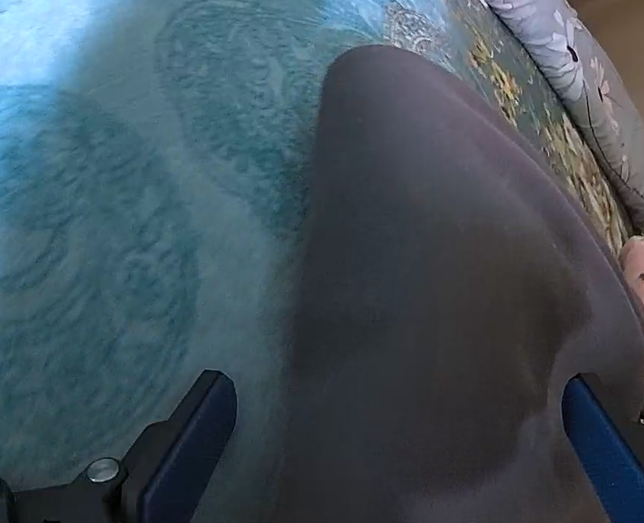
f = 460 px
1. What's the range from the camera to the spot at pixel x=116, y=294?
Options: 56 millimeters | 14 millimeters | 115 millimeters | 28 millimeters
115 millimeters
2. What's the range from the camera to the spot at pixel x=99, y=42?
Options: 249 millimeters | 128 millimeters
128 millimeters
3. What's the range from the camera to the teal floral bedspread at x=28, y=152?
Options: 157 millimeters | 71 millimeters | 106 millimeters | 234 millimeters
106 millimeters
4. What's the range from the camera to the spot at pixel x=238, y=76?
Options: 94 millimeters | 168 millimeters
168 millimeters
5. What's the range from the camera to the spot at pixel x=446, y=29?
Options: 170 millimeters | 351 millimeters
351 millimeters
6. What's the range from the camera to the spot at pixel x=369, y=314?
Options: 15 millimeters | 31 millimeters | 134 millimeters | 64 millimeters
134 millimeters
